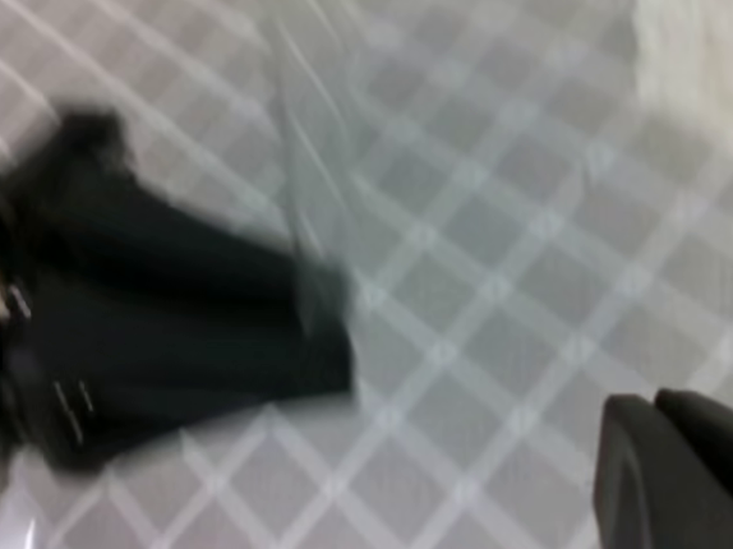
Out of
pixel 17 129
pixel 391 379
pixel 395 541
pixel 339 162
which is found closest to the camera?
pixel 395 541

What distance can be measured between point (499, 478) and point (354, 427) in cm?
7.1

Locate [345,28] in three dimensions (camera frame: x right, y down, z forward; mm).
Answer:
(-12, -144, 460)

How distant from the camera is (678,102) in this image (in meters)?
0.368

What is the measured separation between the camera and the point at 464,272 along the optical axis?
1.234ft

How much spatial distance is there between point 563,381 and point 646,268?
2.49 inches

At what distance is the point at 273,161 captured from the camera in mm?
439

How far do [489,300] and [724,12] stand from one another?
15.2cm

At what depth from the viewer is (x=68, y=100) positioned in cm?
50.8

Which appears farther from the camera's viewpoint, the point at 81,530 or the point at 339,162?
the point at 339,162

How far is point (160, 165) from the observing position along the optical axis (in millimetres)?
463

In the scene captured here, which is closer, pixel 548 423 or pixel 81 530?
pixel 548 423

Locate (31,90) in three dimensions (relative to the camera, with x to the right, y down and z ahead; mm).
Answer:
(-223, -123, 522)

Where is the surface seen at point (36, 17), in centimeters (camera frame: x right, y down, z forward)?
(-23.2, -18.1, 55.2)

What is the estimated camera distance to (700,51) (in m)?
0.325

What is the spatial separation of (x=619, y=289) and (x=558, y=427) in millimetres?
68

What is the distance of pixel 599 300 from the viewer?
0.351 m

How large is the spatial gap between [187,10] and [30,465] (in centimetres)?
29.5

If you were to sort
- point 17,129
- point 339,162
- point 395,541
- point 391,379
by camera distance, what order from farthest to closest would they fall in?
point 17,129 > point 339,162 > point 391,379 > point 395,541

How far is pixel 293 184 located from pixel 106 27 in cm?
20.1

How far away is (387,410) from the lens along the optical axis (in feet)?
1.180

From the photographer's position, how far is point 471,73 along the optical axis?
42.1cm

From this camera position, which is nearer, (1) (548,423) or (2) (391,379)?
(1) (548,423)
